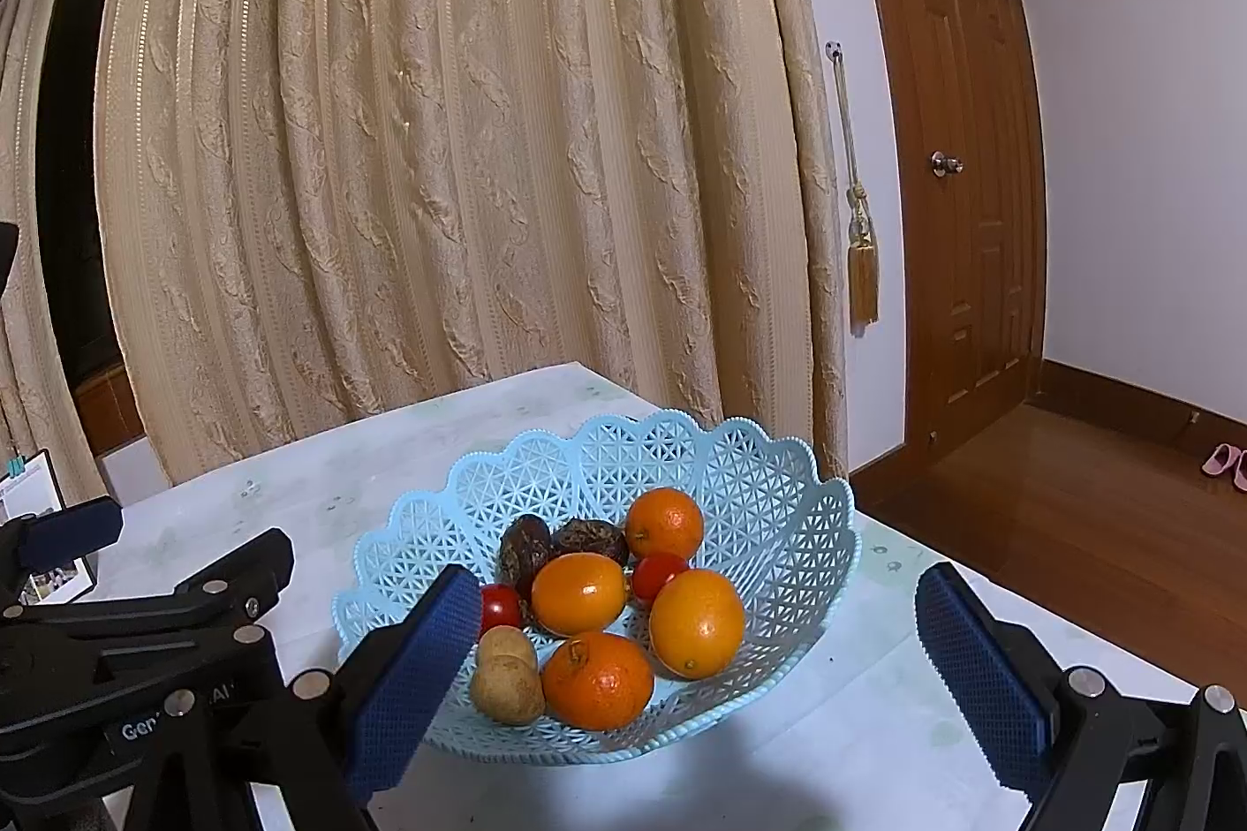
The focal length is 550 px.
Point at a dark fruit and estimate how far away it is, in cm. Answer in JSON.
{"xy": [584, 534], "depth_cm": 25.2}
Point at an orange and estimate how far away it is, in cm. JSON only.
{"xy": [697, 614], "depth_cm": 18.6}
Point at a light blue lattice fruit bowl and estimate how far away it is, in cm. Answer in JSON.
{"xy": [780, 531], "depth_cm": 23.8}
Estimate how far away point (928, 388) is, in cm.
152.1
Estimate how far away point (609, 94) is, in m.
0.72
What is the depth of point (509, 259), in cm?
77.2
